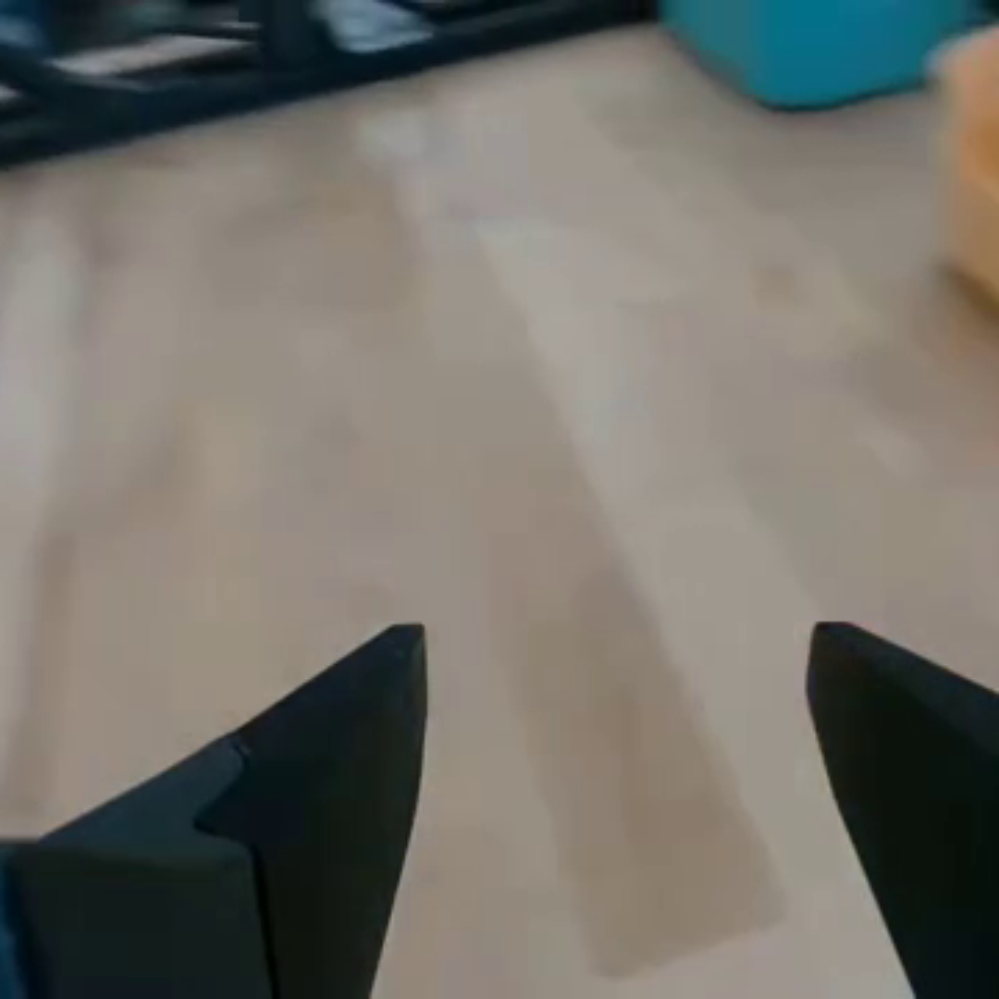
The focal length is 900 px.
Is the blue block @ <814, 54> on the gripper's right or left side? Right.
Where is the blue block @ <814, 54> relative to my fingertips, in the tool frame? 13.1cm right, 10.9cm up, 40.6cm forward.
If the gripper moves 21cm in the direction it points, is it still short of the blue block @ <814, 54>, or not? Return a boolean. True
